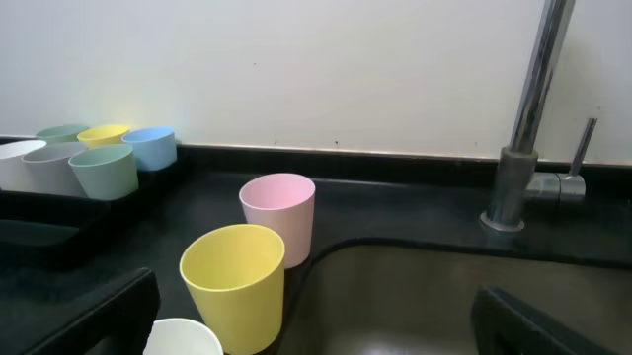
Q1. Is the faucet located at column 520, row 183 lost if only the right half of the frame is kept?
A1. no

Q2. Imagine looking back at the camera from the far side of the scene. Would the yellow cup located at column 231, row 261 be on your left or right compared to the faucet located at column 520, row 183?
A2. right

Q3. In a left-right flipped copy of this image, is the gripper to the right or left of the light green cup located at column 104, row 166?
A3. left

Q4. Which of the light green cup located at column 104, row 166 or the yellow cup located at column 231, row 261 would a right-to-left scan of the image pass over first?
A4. the yellow cup

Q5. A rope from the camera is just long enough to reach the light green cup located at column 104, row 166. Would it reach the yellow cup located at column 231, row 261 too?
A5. yes

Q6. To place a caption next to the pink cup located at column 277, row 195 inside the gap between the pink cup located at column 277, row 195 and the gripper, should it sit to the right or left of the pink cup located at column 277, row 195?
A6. right

